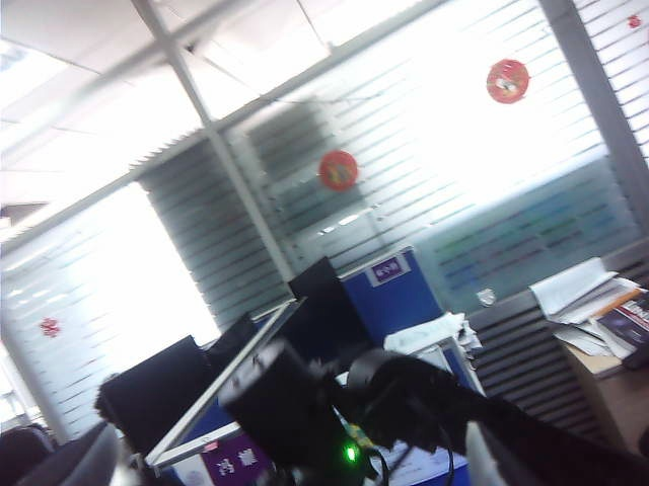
[request] If you measured from the camera, would the spot at pixel (x=119, y=111) or the spot at pixel (x=106, y=433) be closer?
[reply] spot at pixel (x=106, y=433)
[request] Which one is more distant from the lens: the spot at pixel (x=262, y=313) or the spot at pixel (x=620, y=419)?
[reply] spot at pixel (x=262, y=313)
[request] What's the as-the-crow-flies distance from the spot at pixel (x=106, y=433) to the spot at pixel (x=211, y=241)? I need it in m. Number only.
[reply] 1.97
[request] depth of the spot at pixel (x=211, y=241)
I need it in m. Number only.
[reply] 1.99
[request] Estimate how far the spot at pixel (x=33, y=77) lies from the spot at pixel (x=119, y=111) in the physical scene. I need it in m. Number only.
[reply] 0.61
[request] distance from camera to the spot at pixel (x=521, y=319)? I need it in m. Number only.
[reply] 1.80
